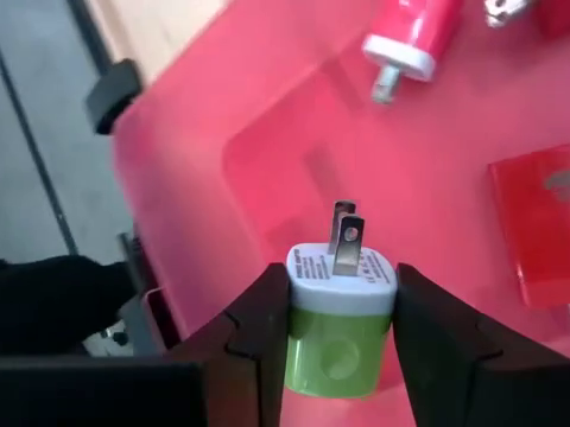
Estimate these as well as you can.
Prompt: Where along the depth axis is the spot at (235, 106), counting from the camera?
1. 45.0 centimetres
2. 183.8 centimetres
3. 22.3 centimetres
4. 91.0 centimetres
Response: 3

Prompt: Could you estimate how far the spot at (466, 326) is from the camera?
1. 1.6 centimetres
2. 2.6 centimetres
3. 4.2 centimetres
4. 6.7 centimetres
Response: 4

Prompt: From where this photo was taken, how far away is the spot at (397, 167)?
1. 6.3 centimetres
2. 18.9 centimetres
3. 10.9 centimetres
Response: 2

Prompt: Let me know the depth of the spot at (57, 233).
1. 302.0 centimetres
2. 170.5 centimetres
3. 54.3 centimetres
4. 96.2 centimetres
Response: 2

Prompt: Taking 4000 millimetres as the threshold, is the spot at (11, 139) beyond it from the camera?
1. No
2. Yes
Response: 1

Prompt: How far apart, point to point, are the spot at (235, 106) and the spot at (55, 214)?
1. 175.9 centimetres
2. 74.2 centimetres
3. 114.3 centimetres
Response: 1

